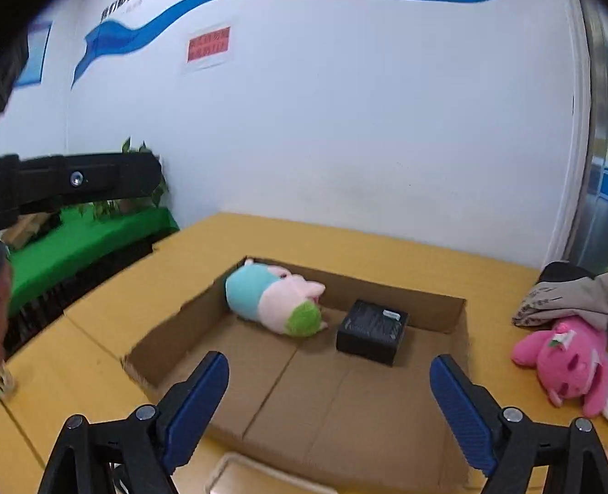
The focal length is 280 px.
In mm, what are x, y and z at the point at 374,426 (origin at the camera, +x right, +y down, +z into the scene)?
(89, 233, 303)

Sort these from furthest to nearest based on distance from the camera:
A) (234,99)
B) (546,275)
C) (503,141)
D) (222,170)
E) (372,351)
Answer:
(222,170), (234,99), (503,141), (546,275), (372,351)

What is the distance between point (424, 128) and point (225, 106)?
74.3 cm

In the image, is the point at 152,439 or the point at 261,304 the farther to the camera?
the point at 261,304

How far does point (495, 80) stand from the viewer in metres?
0.61

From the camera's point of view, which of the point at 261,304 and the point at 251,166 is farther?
the point at 251,166

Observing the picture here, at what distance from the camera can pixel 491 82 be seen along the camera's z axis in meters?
0.62

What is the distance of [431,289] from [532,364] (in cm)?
31.5

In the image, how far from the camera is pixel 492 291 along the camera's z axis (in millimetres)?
614

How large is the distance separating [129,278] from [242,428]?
1.796ft

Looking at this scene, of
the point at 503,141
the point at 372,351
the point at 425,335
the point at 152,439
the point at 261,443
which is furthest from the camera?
the point at 503,141

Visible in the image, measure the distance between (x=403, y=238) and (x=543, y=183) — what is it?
55.1 centimetres

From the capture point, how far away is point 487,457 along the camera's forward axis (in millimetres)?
50

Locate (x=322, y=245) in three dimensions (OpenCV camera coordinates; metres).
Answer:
(0.055, -0.005, 0.854)

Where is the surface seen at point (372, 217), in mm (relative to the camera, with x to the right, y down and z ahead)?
(235, -103, 950)

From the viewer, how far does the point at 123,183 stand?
8.9cm

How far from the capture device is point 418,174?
83.8cm

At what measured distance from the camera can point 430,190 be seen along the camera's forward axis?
839 millimetres

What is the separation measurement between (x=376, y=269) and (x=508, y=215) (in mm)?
521

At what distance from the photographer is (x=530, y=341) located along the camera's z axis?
384mm

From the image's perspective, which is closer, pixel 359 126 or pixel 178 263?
pixel 178 263

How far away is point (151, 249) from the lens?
1283mm

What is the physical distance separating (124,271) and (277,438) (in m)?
0.65
